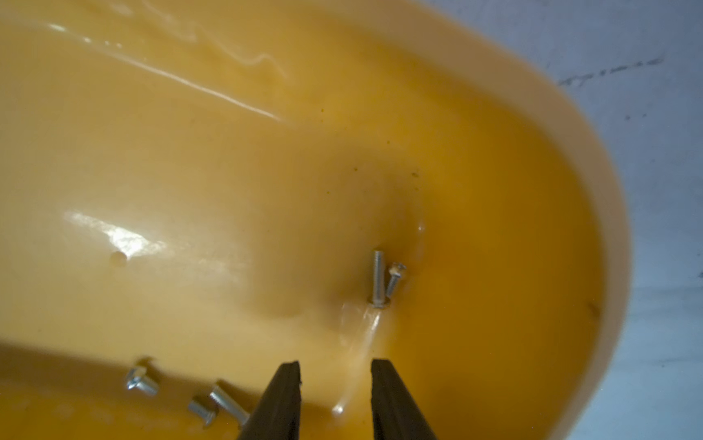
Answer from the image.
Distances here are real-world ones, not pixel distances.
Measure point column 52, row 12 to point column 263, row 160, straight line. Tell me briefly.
2.8in or so.

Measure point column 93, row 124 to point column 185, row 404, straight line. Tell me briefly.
4.6in or so.

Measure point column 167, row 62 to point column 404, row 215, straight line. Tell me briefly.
3.9in or so.

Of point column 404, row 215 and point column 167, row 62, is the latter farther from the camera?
Nope.

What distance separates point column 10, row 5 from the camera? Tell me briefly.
Its depth is about 2.9in.

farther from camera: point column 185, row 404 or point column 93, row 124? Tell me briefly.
It would be point column 185, row 404.

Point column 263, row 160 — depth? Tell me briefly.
Looks like 3.9in.

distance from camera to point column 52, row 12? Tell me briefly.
Approximately 3.0in.

